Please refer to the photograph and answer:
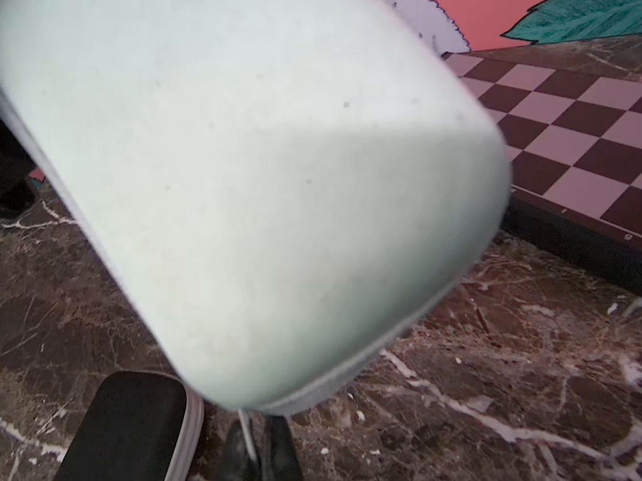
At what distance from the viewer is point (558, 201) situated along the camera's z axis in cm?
27.8

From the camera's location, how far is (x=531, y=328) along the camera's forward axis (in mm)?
262

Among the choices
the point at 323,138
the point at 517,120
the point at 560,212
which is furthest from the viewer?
the point at 517,120

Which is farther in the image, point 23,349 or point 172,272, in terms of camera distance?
point 23,349

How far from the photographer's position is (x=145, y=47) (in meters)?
0.07

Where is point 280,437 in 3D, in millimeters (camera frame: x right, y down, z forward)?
(-9, 39, 83)

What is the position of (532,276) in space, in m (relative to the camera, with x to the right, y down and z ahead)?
(0.135, 0.021, 0.283)

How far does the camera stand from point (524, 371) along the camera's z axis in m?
0.25

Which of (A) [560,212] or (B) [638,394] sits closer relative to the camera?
(B) [638,394]

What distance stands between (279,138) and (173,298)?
3.3 cm

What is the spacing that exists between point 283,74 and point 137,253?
0.04 metres

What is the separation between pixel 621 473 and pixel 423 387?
0.09 m

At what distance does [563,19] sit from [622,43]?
7.4 cm

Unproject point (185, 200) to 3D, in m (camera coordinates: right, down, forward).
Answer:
(-0.025, -0.007, 0.066)

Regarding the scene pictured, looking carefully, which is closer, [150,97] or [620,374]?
[150,97]

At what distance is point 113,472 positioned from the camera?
210 millimetres

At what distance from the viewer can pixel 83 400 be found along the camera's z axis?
0.29 meters

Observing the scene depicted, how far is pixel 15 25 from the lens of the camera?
0.230ft

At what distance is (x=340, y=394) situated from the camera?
25.9 cm

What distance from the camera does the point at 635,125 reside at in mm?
303

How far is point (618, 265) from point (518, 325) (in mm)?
62

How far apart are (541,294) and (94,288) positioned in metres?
0.39

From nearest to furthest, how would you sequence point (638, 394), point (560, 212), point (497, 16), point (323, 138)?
point (323, 138) → point (638, 394) → point (560, 212) → point (497, 16)
